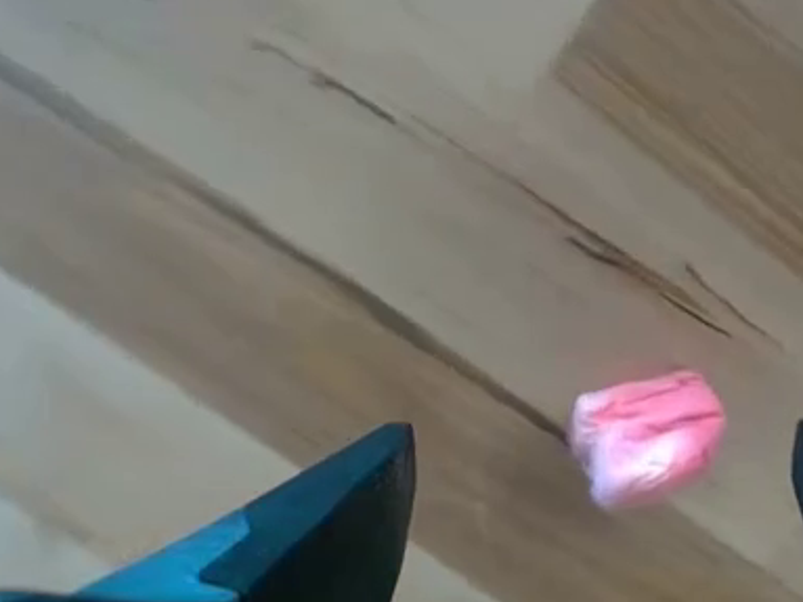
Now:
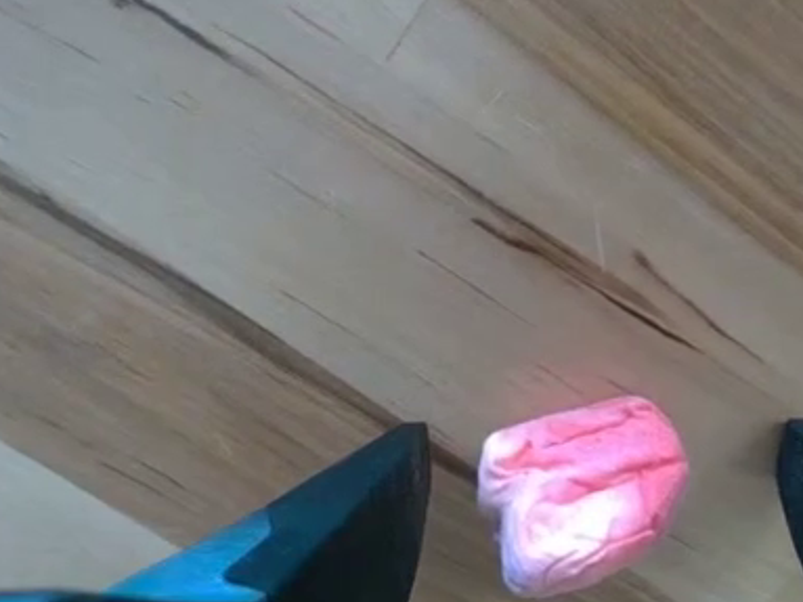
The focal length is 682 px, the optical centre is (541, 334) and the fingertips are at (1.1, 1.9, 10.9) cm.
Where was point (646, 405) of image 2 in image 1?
[696, 377]
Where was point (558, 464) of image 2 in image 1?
[634, 415]
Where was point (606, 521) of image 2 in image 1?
[671, 453]
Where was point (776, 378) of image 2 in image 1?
[793, 358]
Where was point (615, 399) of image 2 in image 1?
[673, 372]
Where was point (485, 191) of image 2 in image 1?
[576, 218]
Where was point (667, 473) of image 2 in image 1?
[713, 421]
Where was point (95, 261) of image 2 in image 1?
[282, 266]
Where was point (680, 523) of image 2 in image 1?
[721, 459]
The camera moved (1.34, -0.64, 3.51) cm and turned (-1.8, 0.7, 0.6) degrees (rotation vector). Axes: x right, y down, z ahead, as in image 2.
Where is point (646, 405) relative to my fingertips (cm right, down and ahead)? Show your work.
Same point in image 1: (696, 377)
Lens distortion: small
Corrected for the turn = (696, 377) rotated by (1.8, -0.7, -0.6) degrees = (687, 354)
Disparity in y = 354 - 405 = -51 px
Pixels from centre = 354 - 334 = 20 px
Depth = (focal length × move down - pixels from centre × move ahead) / disparity = (682 × (-0.64) - 20 × 3.51) / (-51) = (-436.48 - 70.2) / (-51) = -506.68 / (-51) = 9.9 cm
Right of the camera = (x - centre x) × depth / focal length = (646 - 541) × 9.9 / 682 = 1.5 cm
Down from the camera = (y - centre y) × depth / focal length = (405 - 334) × 9.9 / 682 = 1.0 cm
Offset = (right, down, depth) - fingertips = (1.5, 1.0, 9.9) - (1.1, 1.9, 10.9) = (0.4, -0.9, -1.0) cm
If I closed now, would that point be between the fingertips? maybe
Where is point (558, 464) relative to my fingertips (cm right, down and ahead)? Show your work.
Same point in image 1: (634, 415)
Lens distortion: small
Corrected for the turn = (634, 415) rotated by (1.8, -0.7, -0.6) degrees = (626, 392)
Disparity in y = 392 - 464 = -72 px
Pixels from centre = 392 - 334 = 58 px
Depth = (focal length × move down - pixels from centre × move ahead) / disparity = (682 × (-0.64) - 58 × 3.51) / (-72) = (-436.48 - 203.58) / (-72) = -640.06 / (-72) = 8.9 cm
Right of the camera = (x - centre x) × depth / focal length = (558 - 541) × 8.9 / 682 = 0.2 cm
Down from the camera = (y - centre y) × depth / focal length = (464 - 334) × 8.9 / 682 = 1.7 cm
Offset = (right, down, depth) - fingertips = (0.2, 1.7, 8.9) - (1.1, 1.9, 10.9) = (-0.9, -0.2, -2.0) cm
If I closed now, would that point be between the fingertips? yes
